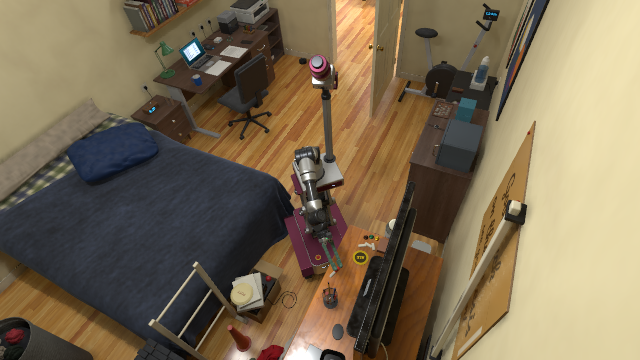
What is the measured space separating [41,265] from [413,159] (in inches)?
113.87

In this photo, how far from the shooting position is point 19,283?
3.185 metres

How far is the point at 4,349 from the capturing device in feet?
7.000

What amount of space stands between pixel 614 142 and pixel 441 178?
2167 mm

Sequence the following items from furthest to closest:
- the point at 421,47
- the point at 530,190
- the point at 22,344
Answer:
the point at 421,47 > the point at 22,344 > the point at 530,190

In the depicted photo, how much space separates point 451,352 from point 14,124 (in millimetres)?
3578

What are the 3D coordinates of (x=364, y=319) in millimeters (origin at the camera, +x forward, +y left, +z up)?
(1297, -168, -528)

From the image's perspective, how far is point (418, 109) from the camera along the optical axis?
172.63 inches

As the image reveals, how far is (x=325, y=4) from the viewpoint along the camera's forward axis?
4557 mm

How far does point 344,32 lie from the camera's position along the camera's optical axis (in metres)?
5.773

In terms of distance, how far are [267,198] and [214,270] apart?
728mm

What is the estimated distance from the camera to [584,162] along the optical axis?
0.535 m

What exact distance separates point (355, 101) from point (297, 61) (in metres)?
1.345

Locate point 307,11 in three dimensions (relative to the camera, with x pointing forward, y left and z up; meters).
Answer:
(4.749, 0.173, 2.334)

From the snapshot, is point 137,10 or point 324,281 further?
point 137,10

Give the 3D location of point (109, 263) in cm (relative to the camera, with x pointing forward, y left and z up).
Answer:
(252.1, 154.8, -61.4)

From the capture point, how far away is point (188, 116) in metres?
4.211

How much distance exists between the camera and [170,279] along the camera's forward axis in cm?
240.8

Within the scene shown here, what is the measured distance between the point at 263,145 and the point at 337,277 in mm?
2501

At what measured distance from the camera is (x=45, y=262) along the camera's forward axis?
2567mm

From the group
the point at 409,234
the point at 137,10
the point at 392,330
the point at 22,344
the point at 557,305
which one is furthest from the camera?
the point at 137,10

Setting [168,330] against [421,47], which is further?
[421,47]

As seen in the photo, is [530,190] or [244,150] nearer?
[530,190]
